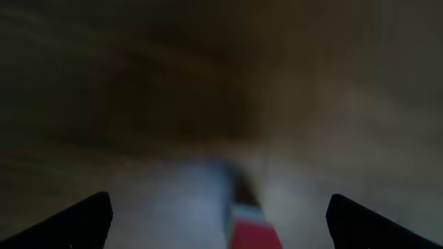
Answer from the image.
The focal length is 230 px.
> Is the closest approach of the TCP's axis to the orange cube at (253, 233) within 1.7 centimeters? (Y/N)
N
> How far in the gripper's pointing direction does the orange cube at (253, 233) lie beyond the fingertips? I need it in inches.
0.6
